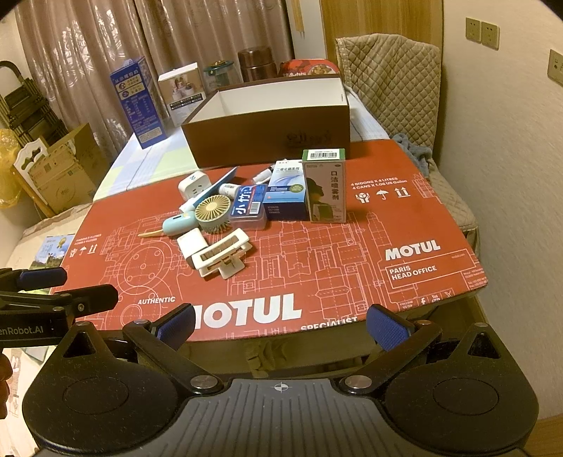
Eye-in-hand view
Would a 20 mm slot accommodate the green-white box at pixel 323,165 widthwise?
no
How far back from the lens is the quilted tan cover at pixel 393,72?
727 mm
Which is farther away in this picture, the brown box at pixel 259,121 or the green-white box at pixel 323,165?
the brown box
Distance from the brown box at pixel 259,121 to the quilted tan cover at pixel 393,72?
640 mm
